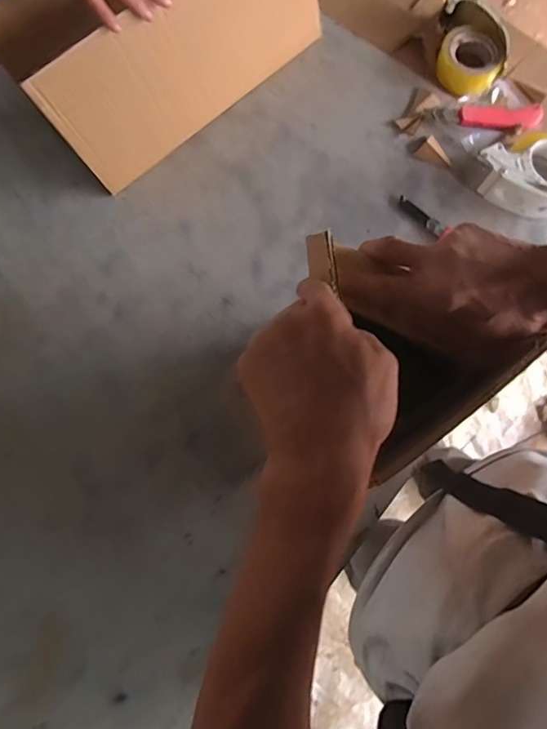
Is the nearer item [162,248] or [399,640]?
[399,640]

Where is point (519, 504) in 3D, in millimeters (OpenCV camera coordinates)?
(218, 122, 433)

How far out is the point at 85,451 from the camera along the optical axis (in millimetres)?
683

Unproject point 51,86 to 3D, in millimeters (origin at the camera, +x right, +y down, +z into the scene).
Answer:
(-269, -338, 578)

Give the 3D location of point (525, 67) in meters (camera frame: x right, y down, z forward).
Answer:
(0.435, -0.512, 0.771)

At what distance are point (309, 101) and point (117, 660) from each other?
849 millimetres

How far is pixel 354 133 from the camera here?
0.748 m

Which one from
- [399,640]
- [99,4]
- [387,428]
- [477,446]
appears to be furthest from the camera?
[477,446]

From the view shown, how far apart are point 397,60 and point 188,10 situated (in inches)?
14.06

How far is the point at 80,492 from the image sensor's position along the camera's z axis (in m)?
0.682

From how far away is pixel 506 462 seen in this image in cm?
51.4

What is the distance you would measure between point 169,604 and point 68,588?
0.426 ft

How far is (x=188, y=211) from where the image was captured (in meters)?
0.751

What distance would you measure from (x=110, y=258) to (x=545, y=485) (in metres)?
0.633

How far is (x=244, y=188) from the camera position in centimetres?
74.8

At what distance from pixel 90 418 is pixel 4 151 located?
462 millimetres

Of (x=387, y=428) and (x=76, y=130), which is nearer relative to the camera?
(x=387, y=428)

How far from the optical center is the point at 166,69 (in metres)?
0.648

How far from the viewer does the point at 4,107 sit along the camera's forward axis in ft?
2.575

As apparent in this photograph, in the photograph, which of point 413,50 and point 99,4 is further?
point 413,50

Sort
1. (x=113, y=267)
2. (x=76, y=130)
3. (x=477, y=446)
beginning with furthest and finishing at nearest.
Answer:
1. (x=477, y=446)
2. (x=113, y=267)
3. (x=76, y=130)

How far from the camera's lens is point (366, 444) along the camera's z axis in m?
0.278

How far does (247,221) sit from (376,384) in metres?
0.525
